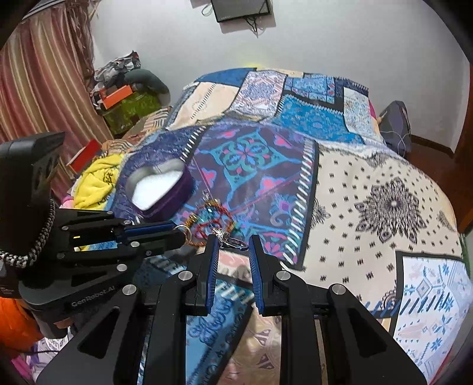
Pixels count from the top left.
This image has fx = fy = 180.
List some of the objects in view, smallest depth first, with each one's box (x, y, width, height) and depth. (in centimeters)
1. purple heart-shaped box: [125, 158, 68, 64], 21.6 cm
2. patchwork bedspread: [107, 68, 366, 317], 23.5 cm
3. orange box: [101, 85, 32, 24], 115.0 cm
4. green bag: [103, 92, 58, 46], 136.0 cm

